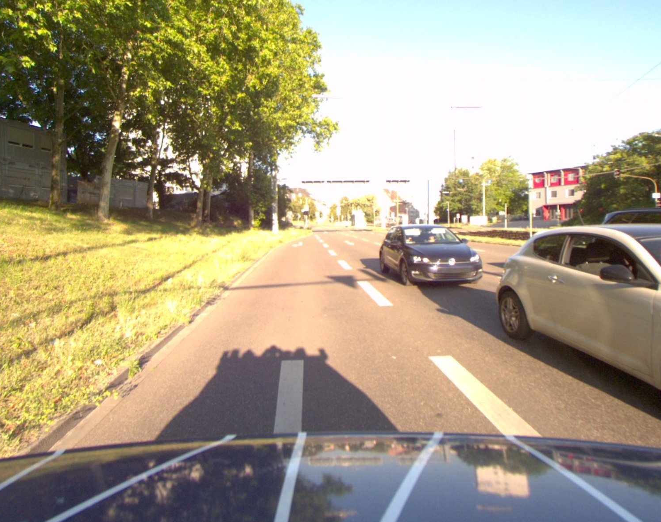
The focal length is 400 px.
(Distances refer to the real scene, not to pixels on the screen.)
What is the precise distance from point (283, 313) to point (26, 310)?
14.1 feet

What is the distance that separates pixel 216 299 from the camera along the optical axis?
7.75m

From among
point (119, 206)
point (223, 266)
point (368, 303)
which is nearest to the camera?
point (368, 303)

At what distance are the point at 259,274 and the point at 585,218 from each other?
6051cm

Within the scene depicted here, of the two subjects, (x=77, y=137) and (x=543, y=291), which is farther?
(x=77, y=137)

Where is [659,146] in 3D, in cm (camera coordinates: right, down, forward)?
(3906, -1384, 5042)

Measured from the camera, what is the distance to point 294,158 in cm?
2965

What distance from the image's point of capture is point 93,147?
32714 mm

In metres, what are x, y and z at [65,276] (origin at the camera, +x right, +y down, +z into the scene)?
(-6.08, 0.35, 8.81)

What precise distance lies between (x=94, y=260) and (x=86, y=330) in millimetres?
6167

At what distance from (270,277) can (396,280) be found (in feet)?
12.6

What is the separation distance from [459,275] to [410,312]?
2093mm

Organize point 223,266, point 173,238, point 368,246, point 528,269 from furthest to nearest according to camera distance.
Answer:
point 368,246 > point 173,238 > point 223,266 > point 528,269

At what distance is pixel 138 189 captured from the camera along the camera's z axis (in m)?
38.5

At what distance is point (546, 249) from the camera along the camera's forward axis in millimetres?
5028

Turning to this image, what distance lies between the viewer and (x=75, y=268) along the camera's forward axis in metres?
9.88

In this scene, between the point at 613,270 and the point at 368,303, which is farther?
the point at 368,303

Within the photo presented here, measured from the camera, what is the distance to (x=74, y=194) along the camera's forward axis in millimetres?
31157

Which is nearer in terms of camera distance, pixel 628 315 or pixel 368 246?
pixel 628 315

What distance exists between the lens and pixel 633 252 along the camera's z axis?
151 inches

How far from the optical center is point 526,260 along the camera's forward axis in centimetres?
525

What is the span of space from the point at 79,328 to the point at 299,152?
24.6 meters

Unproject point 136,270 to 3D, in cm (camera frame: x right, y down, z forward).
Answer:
(-574, 27, 1148)
